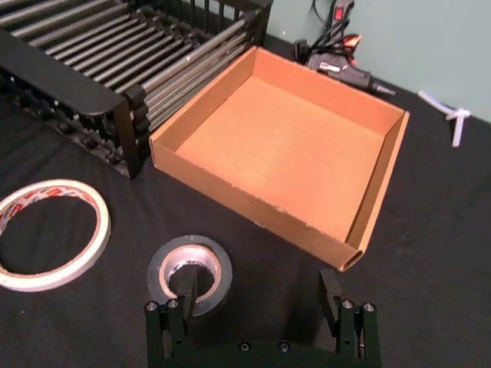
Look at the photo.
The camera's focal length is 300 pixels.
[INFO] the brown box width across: 20.0 centimetres
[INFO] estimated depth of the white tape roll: 25.4 centimetres
